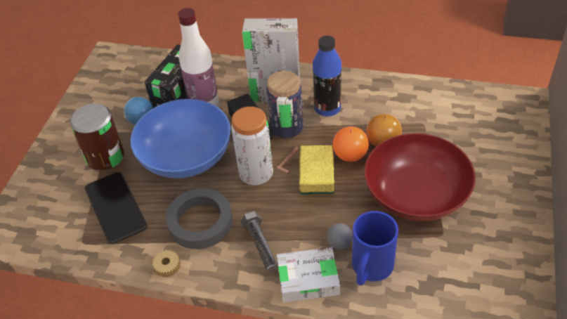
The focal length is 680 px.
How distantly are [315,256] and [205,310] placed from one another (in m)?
1.015

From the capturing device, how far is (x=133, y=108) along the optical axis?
4.268 ft

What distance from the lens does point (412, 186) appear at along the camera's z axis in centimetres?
119.4

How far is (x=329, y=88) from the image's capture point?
1274 mm

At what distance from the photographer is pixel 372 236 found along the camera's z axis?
1096mm

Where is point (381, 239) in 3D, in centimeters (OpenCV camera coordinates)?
(15.9, 13.0, 109.6)

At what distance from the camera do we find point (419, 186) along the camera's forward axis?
1193 mm

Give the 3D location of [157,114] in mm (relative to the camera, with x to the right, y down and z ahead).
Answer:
(-241, -87, 1295)

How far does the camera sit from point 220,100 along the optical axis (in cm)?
137.8

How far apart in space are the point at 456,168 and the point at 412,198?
3.75 inches

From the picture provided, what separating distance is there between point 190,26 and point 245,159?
258 millimetres

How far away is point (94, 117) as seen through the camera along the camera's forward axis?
1.204 m

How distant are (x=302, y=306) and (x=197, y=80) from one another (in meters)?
0.477

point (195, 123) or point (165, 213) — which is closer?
point (165, 213)

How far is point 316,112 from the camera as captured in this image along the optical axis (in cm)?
133.6

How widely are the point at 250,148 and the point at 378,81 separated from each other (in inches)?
14.90

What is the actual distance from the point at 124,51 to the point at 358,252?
762 millimetres

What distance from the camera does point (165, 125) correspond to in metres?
1.306

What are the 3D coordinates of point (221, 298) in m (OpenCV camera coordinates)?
(-0.098, 0.221, 1.071)
